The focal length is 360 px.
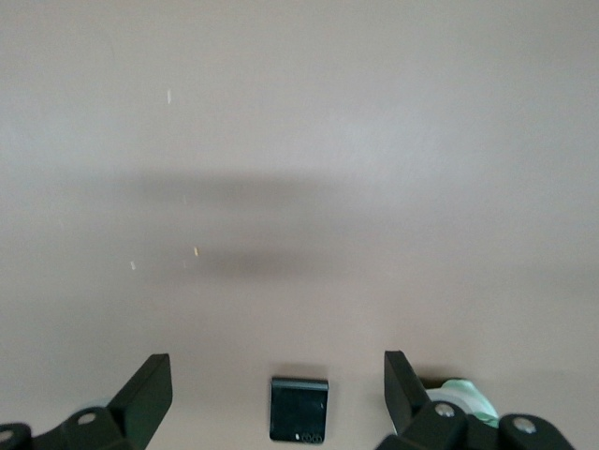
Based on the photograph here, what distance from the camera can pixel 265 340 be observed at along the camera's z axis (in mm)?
447

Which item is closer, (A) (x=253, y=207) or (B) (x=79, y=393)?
(A) (x=253, y=207)

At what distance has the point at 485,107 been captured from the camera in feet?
1.280

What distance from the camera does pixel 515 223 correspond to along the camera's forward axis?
410 millimetres

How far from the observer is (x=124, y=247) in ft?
1.424

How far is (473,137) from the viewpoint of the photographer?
0.396 meters

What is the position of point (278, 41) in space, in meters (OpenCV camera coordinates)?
(-0.025, -0.199, 0.388)

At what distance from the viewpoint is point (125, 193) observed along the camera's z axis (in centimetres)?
42.3

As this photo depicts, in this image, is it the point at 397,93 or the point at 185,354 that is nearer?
the point at 397,93

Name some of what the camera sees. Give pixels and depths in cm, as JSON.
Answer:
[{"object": "phone", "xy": [300, 410], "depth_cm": 45.0}]

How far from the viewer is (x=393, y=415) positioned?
0.133 metres

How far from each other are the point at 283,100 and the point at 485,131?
0.224 metres

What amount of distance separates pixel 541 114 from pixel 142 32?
1.454 ft

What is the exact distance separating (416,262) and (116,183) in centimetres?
36.2

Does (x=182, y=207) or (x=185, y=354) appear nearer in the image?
(x=182, y=207)

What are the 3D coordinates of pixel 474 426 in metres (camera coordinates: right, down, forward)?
(0.049, 0.057, 0.102)

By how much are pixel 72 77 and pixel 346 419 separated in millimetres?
524

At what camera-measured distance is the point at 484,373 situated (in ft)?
1.448
